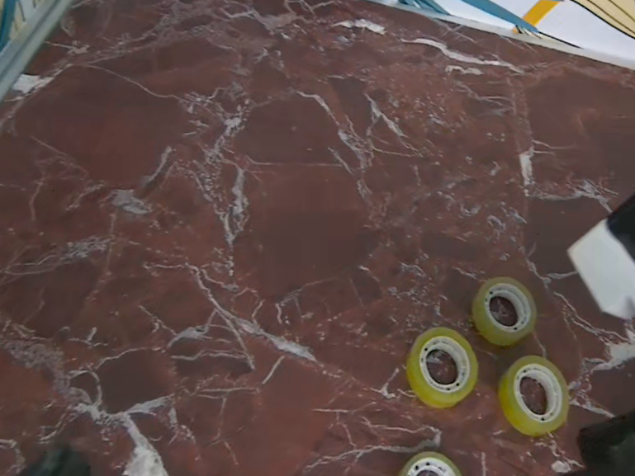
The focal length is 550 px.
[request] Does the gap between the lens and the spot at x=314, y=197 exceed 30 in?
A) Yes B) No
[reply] B
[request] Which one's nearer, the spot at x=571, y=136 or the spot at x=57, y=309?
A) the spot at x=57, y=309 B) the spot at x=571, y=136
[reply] A
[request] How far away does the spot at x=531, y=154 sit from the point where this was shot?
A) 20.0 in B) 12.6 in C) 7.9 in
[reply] A
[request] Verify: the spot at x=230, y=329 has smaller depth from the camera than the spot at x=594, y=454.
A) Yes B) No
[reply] B
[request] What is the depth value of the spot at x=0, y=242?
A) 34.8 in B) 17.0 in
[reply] B
